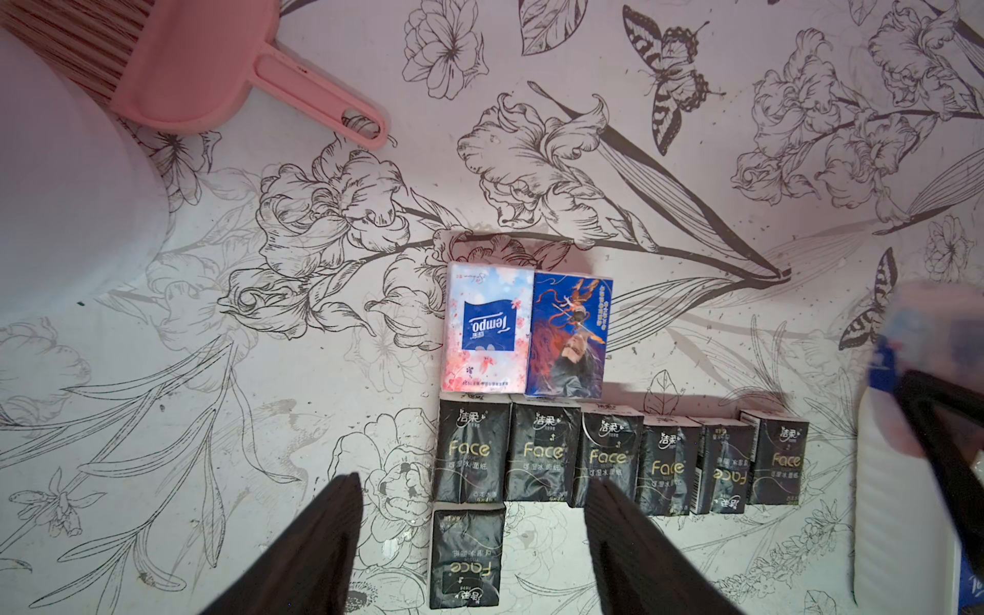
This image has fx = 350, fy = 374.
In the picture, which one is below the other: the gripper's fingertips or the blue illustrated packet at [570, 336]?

the gripper's fingertips

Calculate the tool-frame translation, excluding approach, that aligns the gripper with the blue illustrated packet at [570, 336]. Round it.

6 centimetres right and 3 centimetres down

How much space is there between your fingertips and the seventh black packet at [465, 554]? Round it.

17 centimetres

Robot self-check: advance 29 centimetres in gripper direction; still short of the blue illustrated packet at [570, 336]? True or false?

false

